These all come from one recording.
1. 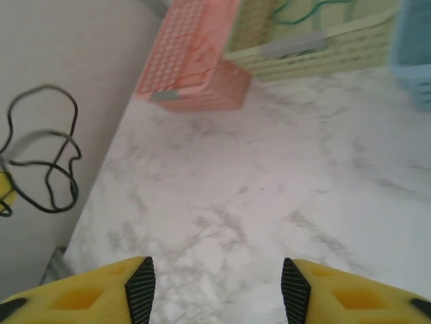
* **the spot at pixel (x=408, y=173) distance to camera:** 25.1 cm.
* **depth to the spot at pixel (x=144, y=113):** 64.4 cm.
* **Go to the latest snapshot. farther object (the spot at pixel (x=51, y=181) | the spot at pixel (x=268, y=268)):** The spot at pixel (x=51, y=181).
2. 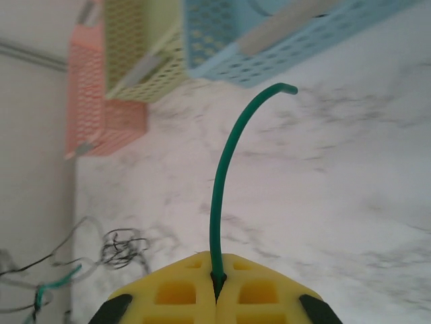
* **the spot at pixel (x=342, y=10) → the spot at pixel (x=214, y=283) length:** 20.0 cm.
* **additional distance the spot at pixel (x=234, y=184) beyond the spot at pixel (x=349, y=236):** 9.7 cm.
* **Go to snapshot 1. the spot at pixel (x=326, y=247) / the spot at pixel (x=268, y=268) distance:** 7.0 cm.
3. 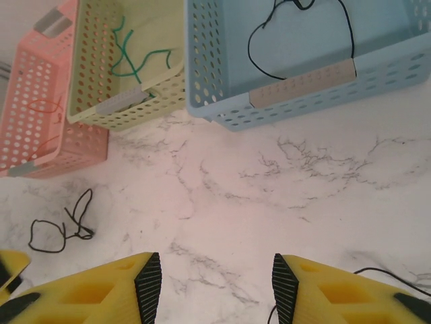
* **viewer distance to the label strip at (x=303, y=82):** 20.0 cm.
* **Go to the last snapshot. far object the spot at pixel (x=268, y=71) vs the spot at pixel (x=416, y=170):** The spot at pixel (x=268, y=71).
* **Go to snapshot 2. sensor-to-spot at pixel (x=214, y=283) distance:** 7.0 cm.
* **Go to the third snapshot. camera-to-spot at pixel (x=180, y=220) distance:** 33.1 cm.
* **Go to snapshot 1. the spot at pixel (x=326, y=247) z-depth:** 27.6 cm.
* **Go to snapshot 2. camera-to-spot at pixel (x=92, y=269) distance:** 60.9 cm.
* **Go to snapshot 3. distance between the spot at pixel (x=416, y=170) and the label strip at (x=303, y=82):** 12.3 cm.
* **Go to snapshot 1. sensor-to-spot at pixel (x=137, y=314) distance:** 7.7 cm.
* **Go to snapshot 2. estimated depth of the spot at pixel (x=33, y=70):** 77.8 cm.
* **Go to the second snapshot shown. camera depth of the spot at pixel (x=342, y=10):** 18.3 cm.
